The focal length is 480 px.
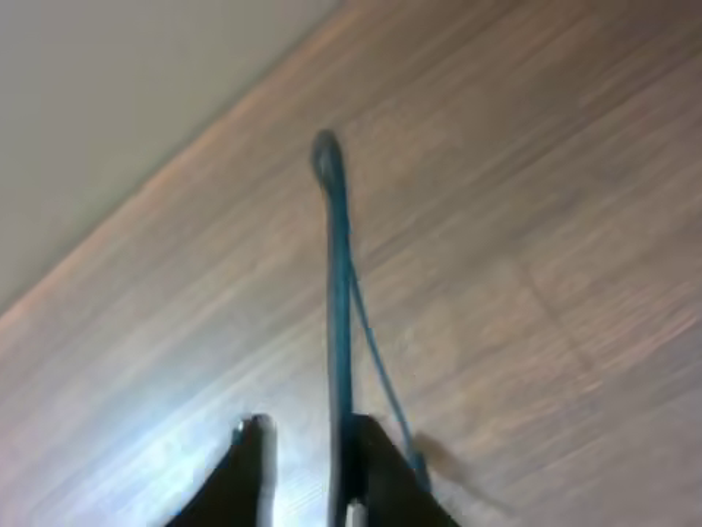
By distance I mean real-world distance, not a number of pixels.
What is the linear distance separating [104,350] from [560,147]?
443 millimetres

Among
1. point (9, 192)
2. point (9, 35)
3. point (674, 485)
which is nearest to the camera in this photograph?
point (674, 485)

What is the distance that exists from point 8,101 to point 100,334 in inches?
9.00

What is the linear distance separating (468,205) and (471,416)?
0.494ft

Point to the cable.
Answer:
[334, 264]

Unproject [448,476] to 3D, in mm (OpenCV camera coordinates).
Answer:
(64, 141, 319)

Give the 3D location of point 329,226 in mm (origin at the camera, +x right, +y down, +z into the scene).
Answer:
(-19, -31, 400)

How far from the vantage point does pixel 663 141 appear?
0.326 meters

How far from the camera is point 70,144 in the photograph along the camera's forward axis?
1.360 feet

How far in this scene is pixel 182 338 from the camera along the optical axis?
0.425 metres

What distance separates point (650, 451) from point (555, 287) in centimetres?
10.8

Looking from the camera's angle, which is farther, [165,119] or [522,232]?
[165,119]

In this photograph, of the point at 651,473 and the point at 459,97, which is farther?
the point at 459,97

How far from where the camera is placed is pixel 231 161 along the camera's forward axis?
0.457 meters

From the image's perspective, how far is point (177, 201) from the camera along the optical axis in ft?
1.541

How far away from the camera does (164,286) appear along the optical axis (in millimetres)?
448

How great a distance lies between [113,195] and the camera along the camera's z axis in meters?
0.486

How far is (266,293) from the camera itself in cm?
40.5
